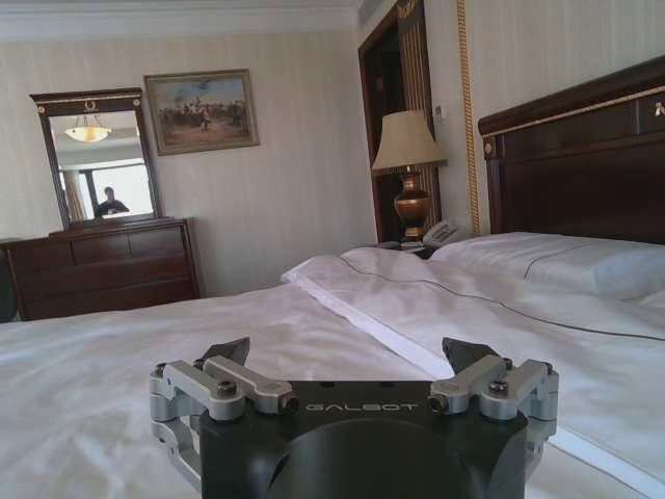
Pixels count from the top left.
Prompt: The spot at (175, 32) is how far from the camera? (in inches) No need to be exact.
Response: 123 in, roughly.

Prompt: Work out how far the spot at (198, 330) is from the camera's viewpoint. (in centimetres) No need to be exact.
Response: Roughly 108 cm from the viewpoint.

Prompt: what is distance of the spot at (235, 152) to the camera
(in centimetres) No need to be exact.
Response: About 333 cm.

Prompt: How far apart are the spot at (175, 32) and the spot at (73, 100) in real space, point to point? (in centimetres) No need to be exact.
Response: Around 92 cm, point to point.

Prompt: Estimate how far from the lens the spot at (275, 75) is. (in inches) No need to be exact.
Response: 131 in.

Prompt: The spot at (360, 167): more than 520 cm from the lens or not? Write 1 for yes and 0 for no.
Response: 0

